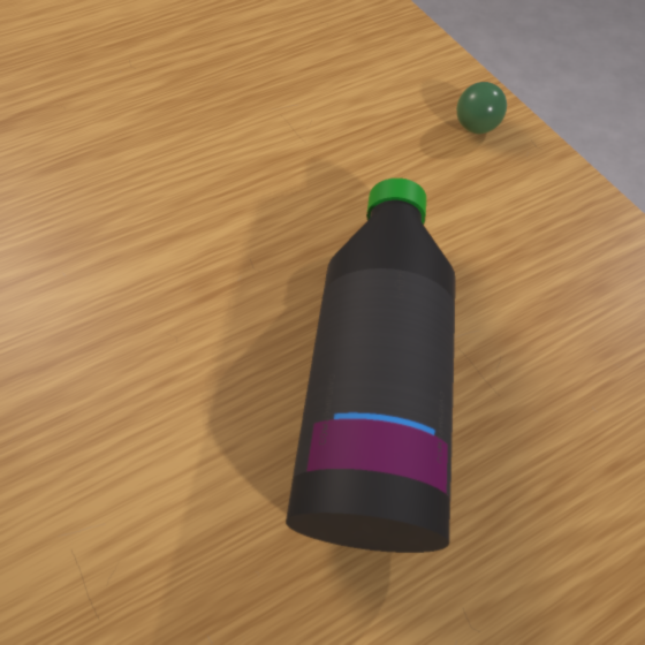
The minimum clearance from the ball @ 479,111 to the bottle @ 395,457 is 8.8cm.
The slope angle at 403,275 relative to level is 7°.
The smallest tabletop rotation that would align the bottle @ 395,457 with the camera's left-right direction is 82°.
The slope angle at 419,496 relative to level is 32°.
